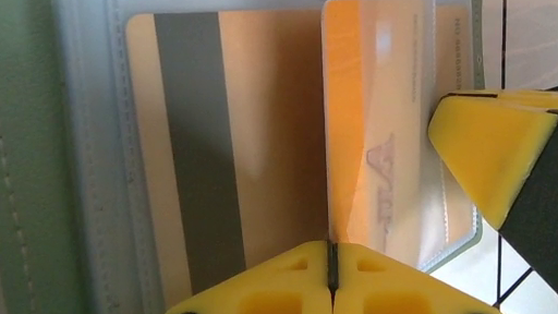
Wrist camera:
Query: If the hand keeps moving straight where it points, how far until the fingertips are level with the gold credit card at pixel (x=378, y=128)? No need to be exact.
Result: That'd be 1 inch.
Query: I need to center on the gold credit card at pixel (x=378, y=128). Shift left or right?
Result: Right, I think.
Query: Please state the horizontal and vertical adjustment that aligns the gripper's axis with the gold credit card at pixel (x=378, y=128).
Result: The gripper should go 11 mm right and 21 mm up.
